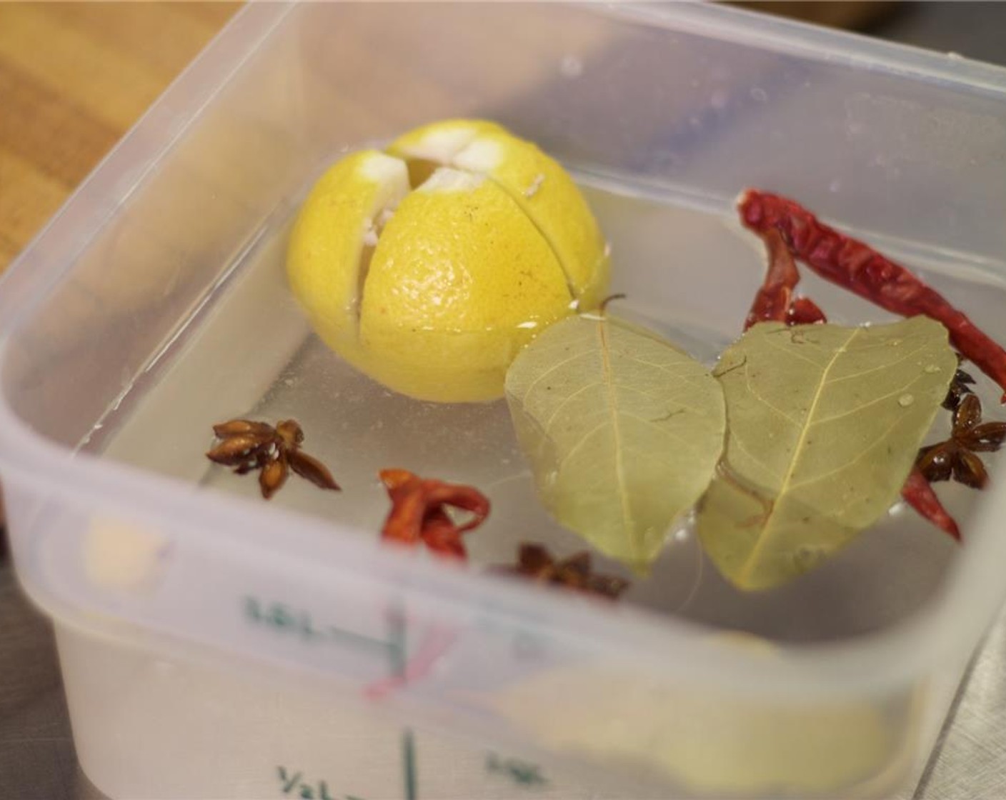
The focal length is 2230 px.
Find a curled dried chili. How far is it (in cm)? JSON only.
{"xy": [431, 512], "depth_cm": 44.6}
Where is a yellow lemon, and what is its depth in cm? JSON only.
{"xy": [444, 258], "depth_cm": 48.3}
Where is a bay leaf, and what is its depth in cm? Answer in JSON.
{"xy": [817, 438], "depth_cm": 45.6}
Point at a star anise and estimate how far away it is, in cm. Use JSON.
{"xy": [268, 454], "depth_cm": 48.0}
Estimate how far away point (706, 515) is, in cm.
44.6
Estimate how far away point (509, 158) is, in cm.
50.5
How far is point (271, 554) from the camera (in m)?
0.39
